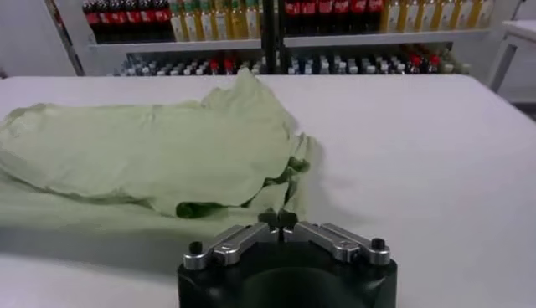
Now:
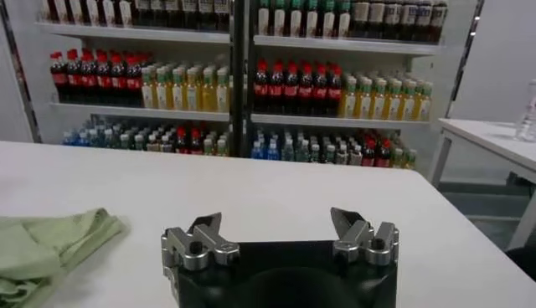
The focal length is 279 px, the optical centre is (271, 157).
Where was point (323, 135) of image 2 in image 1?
[362, 56]
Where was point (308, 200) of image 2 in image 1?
[346, 108]
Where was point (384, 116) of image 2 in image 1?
[434, 27]
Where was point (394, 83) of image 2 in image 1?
out of view
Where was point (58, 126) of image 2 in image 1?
[100, 69]
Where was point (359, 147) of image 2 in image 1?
[403, 66]
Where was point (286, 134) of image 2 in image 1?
[321, 58]
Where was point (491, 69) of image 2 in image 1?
out of view
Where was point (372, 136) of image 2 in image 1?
[417, 53]
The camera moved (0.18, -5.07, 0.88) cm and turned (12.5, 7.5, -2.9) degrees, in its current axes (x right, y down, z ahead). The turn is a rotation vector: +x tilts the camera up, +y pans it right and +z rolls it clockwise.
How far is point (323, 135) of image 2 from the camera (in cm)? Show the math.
In image 1: (362, 56)
Lens distortion: small
With the camera's turn undone = (362, 56) rotated by (-12.5, -7.5, 2.9) degrees = (323, 126)
Parallax in y = 126 - 135 = -9 px, too small to triangulate
Depth by eye ≈ 160.8 cm
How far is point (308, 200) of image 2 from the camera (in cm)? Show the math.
In image 1: (346, 108)
Lens distortion: small
With the camera's turn undone = (346, 108) rotated by (-12.5, -7.5, 2.9) degrees = (308, 173)
Parallax in y = 173 - 200 = -27 px
Pixels from centre = 173 - 157 = 16 px
Depth = (focal length × move down - pixels from centre × move ahead) / parallax = (279 × (-5.07) - 16 × 0.88) / (-27) = (-1414.53 - 14.08) / (-27) = -1428.61 / (-27) = 52.9 cm
